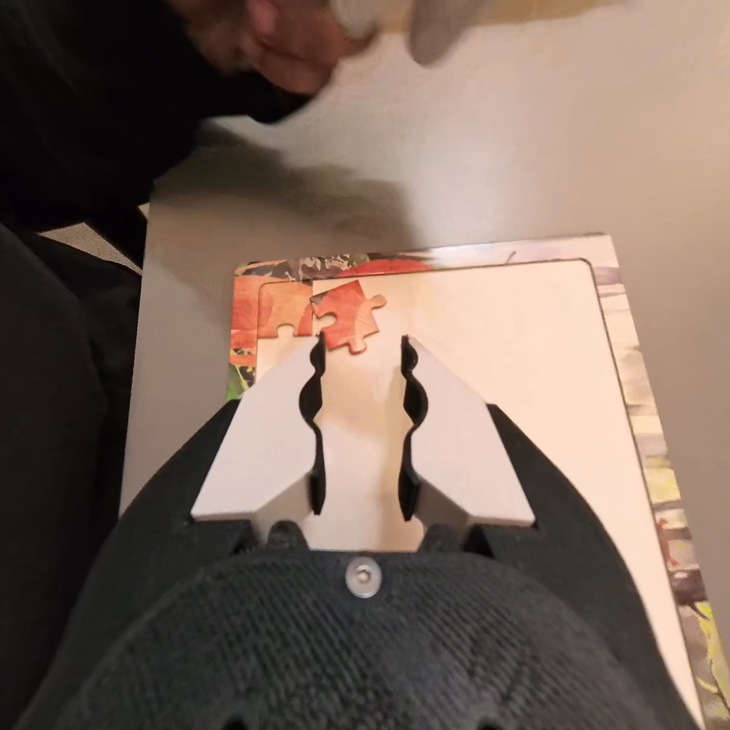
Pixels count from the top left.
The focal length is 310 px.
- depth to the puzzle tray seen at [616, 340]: 0.158 metres
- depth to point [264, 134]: 0.214 metres
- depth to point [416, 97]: 0.210 metres
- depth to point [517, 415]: 0.154 metres
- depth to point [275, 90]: 0.147 metres
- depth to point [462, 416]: 0.087 metres
